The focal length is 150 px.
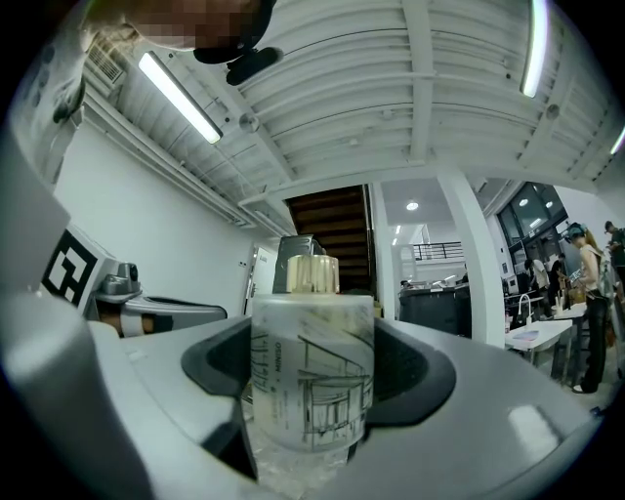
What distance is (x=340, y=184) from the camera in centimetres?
185.0

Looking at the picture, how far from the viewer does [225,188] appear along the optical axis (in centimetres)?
236.1

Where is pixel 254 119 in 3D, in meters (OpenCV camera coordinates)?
(-0.540, -1.127, 1.016)

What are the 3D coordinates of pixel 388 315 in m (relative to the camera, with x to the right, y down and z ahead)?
(0.655, 0.625, 1.178)

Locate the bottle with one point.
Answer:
[312,376]

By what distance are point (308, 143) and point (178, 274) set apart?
267.4cm

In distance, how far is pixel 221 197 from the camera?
7.073 ft

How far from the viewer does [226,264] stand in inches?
105.51

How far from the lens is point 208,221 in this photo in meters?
2.359

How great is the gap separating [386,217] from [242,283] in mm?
3052

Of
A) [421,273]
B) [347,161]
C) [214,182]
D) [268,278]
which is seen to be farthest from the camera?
[421,273]

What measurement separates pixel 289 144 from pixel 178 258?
2.346m

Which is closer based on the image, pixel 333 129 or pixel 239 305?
pixel 333 129

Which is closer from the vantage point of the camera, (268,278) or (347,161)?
(347,161)

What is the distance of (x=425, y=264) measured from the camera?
518.8cm

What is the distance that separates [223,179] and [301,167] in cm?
137.9

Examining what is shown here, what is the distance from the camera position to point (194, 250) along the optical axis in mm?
2099

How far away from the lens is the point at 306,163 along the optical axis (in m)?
1.846
